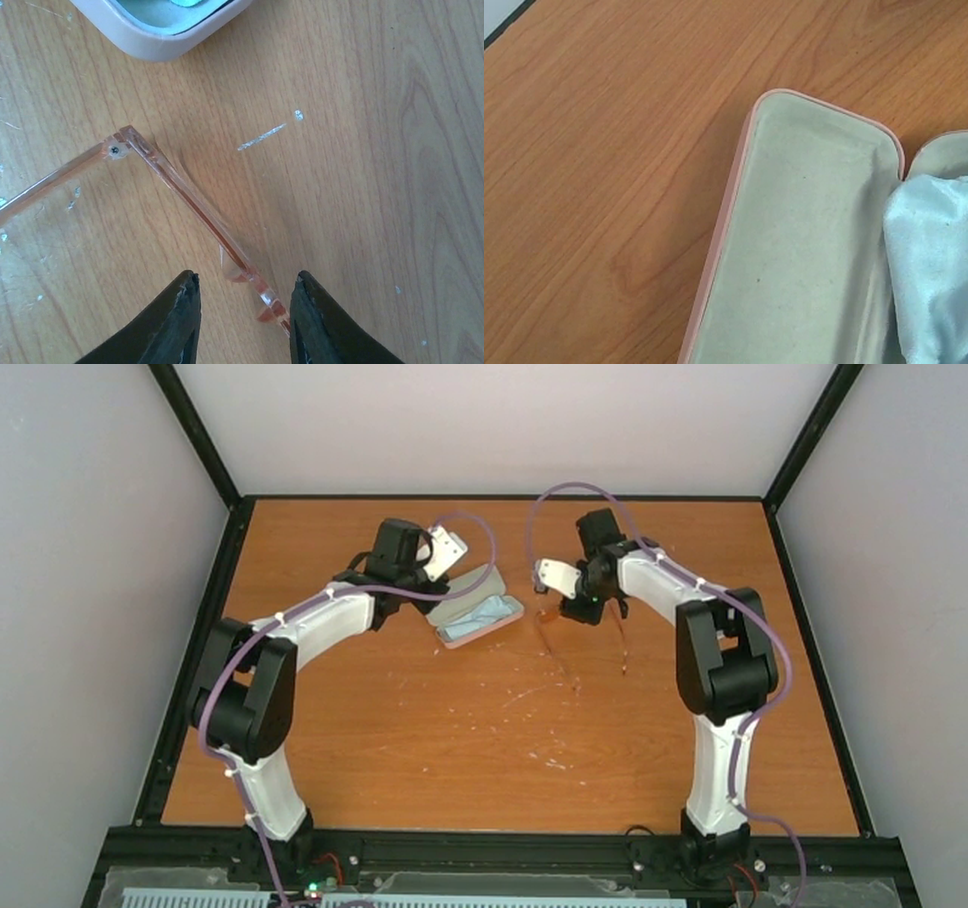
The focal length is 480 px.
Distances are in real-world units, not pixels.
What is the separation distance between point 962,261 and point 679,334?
119 millimetres

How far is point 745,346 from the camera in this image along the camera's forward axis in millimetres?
178

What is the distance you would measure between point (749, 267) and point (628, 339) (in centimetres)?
7.2

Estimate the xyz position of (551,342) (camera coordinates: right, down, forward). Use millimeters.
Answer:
(-86, 79, 221)

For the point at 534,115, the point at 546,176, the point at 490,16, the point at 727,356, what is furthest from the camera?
the point at 490,16

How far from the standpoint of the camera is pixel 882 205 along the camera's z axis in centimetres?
20.3

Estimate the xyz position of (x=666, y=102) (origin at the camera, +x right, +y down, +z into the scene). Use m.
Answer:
(-0.033, -0.043, 0.264)

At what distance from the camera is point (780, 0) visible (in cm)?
27.4

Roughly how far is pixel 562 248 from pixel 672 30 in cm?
14.1

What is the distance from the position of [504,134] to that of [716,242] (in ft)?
0.574

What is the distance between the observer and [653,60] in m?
0.279

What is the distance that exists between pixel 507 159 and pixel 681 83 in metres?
0.113

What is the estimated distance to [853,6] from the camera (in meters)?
0.261

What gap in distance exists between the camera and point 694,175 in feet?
0.791

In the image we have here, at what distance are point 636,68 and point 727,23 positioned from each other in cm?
5.8

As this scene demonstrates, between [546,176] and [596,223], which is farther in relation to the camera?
[546,176]

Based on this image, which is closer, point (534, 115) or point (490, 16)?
point (534, 115)

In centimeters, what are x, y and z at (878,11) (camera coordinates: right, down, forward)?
(7.7, -8.6, 25.6)

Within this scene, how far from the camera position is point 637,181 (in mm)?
248

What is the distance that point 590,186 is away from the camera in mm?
253

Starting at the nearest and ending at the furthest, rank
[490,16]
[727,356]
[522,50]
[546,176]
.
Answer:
1. [727,356]
2. [546,176]
3. [522,50]
4. [490,16]

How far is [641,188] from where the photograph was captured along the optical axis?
9.66 inches

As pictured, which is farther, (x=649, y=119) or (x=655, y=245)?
(x=649, y=119)
